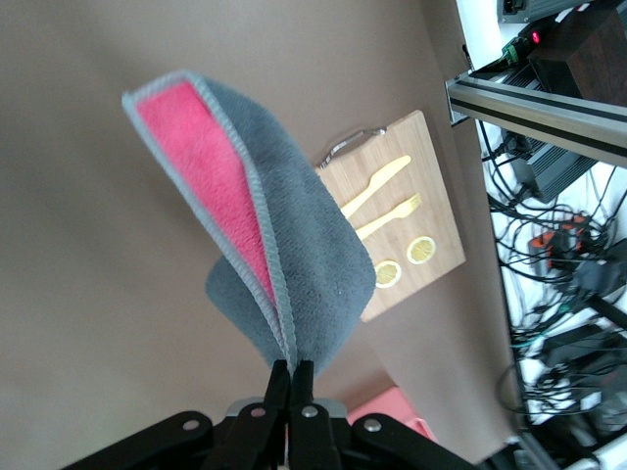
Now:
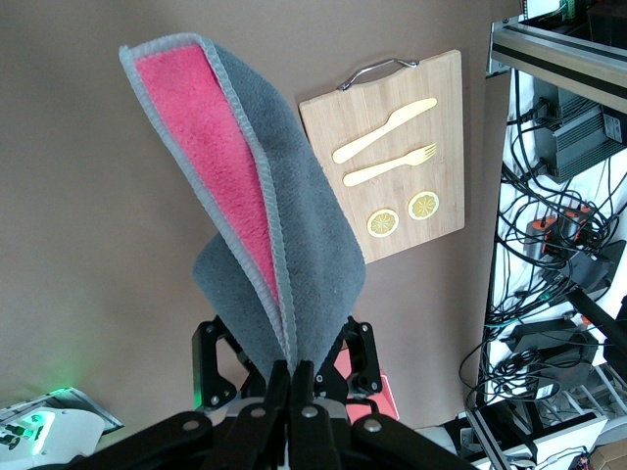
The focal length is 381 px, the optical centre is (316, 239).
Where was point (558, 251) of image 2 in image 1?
[564, 264]
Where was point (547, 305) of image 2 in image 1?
[568, 314]
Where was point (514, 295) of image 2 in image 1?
[533, 311]
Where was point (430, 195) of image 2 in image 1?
[425, 239]
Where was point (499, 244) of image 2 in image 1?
[504, 267]
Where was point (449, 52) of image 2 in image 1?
[411, 113]
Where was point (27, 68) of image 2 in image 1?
[43, 210]
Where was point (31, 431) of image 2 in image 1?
out of view
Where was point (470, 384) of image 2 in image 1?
[511, 407]
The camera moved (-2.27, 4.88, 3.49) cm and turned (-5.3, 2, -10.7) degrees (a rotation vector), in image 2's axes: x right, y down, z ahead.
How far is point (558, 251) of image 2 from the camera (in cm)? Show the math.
In image 1: (564, 264)
Lens distortion: small
Without the rotation = (564, 264) rotated by (5.3, -2, 10.7) degrees = (538, 272)
Parallax in y = 272 - 251 = 21 px
Pixels from centre = 272 - 239 = 33 px
Depth = (focal length · move down - pixels from centre · move ahead) / parallax = (381 · 4.88 - 33 · 3.49) / 21 = (1859.28 - 115.17) / 21 = 1744.11 / 21 = 83.1 cm
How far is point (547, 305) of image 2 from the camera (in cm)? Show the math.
In image 1: (568, 314)
Lens distortion: small
Without the rotation = (568, 314) rotated by (5.3, -2, 10.7) degrees = (531, 319)
Parallax in x = 531 - 547 = -16 px
Pixels from centre = 531 - 316 = 215 px
Depth = (focal length · move right - pixels from centre · move ahead) / parallax = (381 · (-2.27) - 215 · 3.49) / (-16) = (-864.87 - 750.35) / (-16) = -1615.22 / (-16) = 101.0 cm
